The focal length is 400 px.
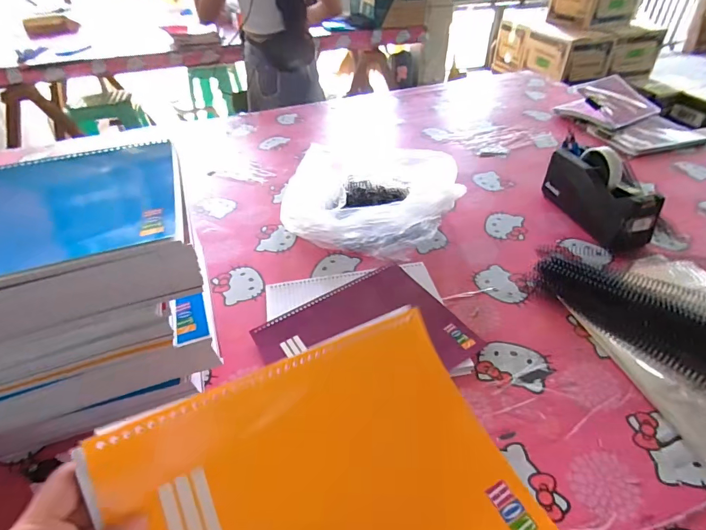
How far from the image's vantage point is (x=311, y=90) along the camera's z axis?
180.8cm

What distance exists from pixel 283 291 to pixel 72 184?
0.957ft

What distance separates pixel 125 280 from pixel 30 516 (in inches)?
7.31

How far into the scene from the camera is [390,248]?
657 millimetres

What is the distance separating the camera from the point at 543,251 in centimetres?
64.7

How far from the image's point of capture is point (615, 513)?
1.237ft

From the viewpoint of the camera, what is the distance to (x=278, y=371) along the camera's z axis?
281mm

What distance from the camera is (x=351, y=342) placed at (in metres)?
0.31

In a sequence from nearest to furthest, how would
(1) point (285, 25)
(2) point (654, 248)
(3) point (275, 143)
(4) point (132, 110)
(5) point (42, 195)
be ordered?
(5) point (42, 195)
(2) point (654, 248)
(3) point (275, 143)
(1) point (285, 25)
(4) point (132, 110)

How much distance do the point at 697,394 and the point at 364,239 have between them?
0.47 metres

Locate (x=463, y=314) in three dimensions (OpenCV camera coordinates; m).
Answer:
(0.155, 0.070, 0.558)

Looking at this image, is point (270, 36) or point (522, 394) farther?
point (270, 36)

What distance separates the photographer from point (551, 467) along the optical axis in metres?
0.41

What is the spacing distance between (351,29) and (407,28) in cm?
27.6

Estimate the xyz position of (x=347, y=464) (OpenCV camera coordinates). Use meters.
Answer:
(-0.004, 0.148, 0.295)

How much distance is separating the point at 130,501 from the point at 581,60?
112.99 inches

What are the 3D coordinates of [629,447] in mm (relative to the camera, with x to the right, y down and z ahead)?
(292, 193, 420)

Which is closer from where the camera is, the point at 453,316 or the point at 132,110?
the point at 453,316

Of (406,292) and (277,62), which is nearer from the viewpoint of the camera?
(406,292)

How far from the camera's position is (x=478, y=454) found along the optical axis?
29.6 cm

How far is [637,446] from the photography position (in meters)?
0.42

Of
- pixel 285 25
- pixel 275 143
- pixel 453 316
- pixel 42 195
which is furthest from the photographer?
pixel 285 25

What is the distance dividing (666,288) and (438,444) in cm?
50.0
